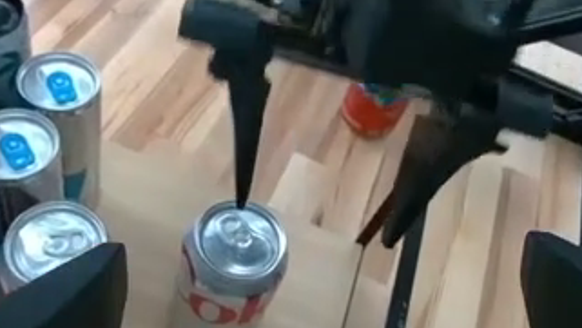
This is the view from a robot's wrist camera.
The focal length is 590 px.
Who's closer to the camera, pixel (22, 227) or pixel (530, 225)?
Pixel (22, 227).

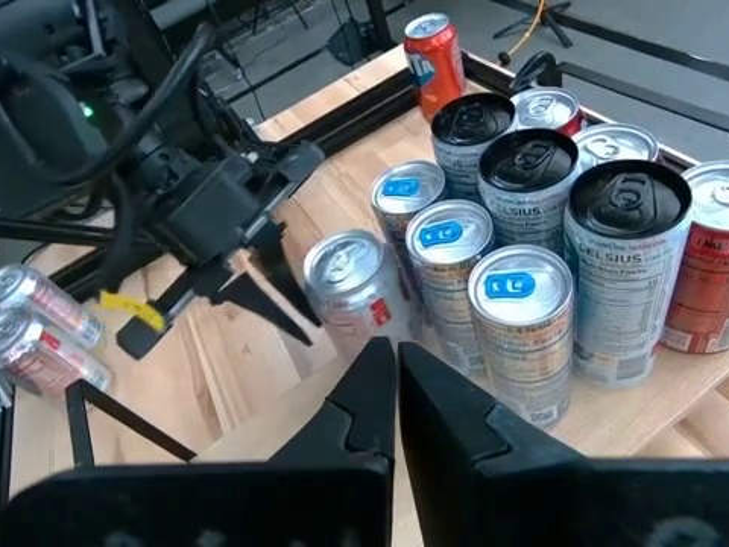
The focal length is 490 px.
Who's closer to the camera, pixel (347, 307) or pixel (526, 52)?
Pixel (347, 307).

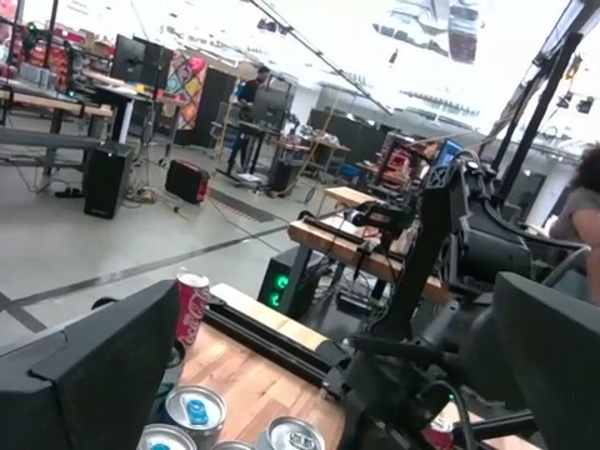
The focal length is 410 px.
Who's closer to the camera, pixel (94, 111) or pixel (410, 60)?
Pixel (94, 111).

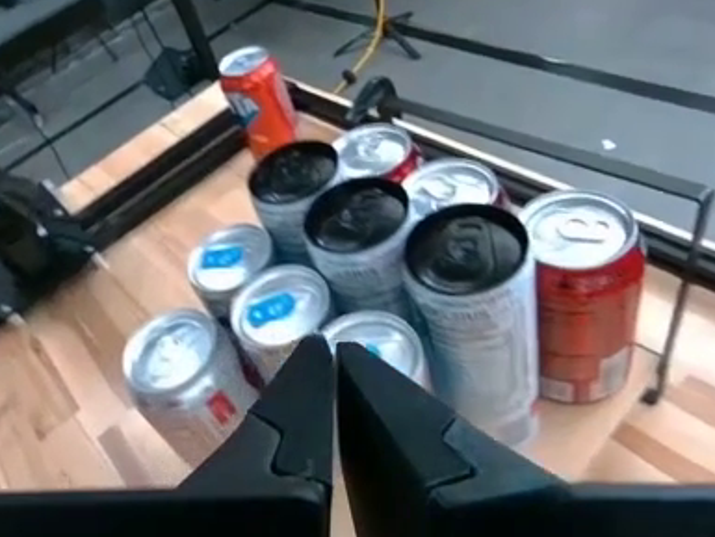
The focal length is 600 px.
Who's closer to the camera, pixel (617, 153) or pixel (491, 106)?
Pixel (617, 153).

